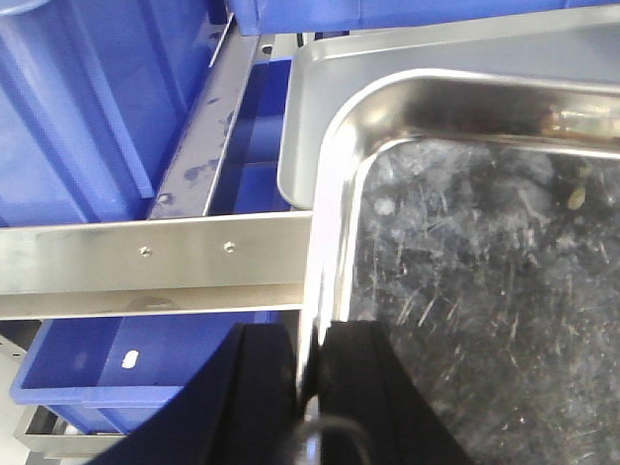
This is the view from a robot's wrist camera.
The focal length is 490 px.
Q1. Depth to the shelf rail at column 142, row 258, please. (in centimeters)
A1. The shelf rail at column 142, row 258 sits about 34.1 centimeters away.

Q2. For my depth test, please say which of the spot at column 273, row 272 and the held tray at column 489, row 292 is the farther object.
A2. It's the spot at column 273, row 272.

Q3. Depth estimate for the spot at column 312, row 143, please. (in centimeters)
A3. Roughly 38.8 centimeters from the viewpoint.

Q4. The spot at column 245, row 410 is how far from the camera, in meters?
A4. About 0.081 meters from the camera.

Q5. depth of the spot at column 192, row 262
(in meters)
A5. The spot at column 192, row 262 sits about 0.341 meters away.

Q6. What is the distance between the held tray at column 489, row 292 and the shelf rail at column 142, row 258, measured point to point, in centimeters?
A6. It's about 24.8 centimeters.

